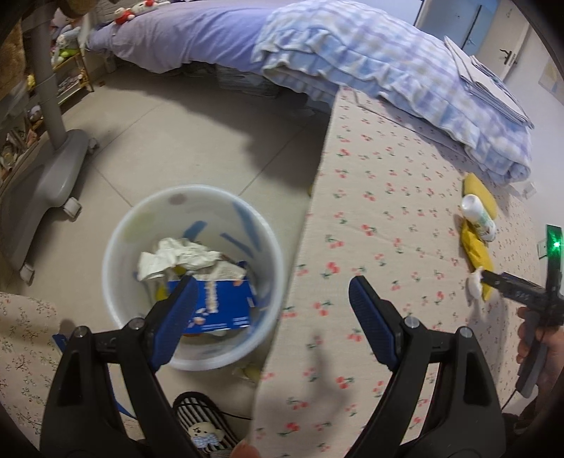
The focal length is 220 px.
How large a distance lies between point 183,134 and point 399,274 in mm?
741

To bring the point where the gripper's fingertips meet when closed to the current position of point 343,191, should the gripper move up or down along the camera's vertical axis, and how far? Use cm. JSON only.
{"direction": "up", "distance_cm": 7.0}

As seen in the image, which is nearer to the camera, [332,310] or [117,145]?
[332,310]

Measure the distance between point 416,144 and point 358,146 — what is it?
14.4 centimetres

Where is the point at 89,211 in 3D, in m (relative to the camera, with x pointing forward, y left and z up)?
(0.501, 0.584, 0.034)

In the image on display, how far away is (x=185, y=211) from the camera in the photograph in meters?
0.25

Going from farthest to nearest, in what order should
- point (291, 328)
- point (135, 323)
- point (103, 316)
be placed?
point (103, 316) → point (291, 328) → point (135, 323)

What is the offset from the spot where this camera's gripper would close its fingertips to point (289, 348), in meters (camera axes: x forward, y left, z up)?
(0.029, -0.014, -0.072)

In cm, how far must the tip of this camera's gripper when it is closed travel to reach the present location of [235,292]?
12.1

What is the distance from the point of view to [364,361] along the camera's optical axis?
157 millimetres

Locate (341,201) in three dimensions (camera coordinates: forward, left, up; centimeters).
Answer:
(23.1, -7.5, 2.2)

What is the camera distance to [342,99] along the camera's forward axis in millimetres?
334

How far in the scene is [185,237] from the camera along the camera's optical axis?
0.999ft

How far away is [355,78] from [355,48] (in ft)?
0.23

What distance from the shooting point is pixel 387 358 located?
0.199 ft

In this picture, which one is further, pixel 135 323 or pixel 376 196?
pixel 376 196

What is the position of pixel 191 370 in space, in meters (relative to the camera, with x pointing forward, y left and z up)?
(0.145, 0.070, -0.128)

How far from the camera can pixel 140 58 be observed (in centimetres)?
63.4

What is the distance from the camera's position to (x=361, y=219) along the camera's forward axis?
22.4 centimetres

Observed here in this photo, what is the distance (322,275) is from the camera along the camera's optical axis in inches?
7.57

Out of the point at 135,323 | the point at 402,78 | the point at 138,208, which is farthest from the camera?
the point at 402,78

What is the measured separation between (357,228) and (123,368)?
22.5 centimetres

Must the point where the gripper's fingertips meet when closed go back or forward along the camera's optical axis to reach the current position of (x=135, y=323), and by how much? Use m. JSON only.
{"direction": "back", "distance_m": 0.064}

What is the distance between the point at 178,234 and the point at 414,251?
0.31 m

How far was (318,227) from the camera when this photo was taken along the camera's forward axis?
0.21 m

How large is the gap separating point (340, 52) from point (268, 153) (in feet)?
1.31

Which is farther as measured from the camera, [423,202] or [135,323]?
[423,202]
